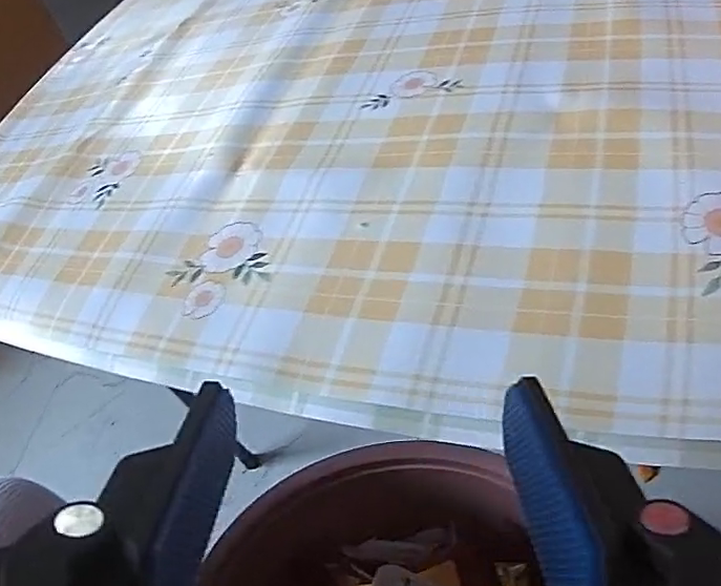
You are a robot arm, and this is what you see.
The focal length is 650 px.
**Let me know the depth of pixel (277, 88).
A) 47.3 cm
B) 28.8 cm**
A) 47.3 cm

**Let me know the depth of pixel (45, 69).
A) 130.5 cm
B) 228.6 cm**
A) 130.5 cm

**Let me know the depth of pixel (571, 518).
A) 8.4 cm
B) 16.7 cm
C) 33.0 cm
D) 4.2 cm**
A) 8.4 cm

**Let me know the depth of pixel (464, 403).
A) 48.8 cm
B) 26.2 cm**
B) 26.2 cm

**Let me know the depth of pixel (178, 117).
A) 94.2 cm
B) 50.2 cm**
B) 50.2 cm

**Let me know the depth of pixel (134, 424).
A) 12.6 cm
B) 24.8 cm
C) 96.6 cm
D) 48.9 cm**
C) 96.6 cm

